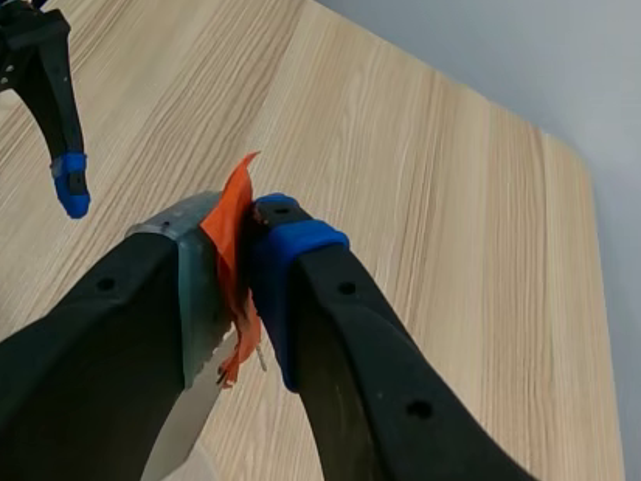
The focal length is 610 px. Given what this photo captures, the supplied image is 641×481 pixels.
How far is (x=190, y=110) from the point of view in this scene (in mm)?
513

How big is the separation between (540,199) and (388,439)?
0.65 meters

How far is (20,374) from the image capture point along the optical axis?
2.61 inches

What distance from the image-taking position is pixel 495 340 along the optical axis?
53.5cm

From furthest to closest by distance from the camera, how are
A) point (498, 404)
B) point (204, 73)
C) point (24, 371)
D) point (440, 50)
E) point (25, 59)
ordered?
point (440, 50) → point (204, 73) → point (498, 404) → point (25, 59) → point (24, 371)

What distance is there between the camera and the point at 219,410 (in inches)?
15.72

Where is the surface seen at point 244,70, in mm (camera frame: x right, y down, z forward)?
(-72, -161, 567)

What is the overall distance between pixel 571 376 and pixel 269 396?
0.956 ft

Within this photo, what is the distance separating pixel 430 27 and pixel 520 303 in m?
0.43

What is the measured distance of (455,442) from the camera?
0.06 metres

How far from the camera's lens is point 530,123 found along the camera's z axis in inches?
30.42

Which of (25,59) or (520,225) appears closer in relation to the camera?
(25,59)

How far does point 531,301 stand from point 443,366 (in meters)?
0.14

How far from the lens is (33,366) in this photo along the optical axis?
0.07 m

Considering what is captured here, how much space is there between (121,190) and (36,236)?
0.07 metres

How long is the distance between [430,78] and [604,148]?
22.8cm

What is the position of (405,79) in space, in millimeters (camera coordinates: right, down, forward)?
(95, -180, 672)

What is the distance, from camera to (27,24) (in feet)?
0.81

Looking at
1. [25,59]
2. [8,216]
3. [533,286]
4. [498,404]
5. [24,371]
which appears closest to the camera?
[24,371]

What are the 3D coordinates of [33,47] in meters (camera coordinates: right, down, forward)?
(-0.123, -0.083, 0.251)

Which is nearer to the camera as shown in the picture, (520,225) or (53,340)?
(53,340)

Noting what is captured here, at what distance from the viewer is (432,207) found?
1.922 ft

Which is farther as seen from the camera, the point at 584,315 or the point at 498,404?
the point at 584,315
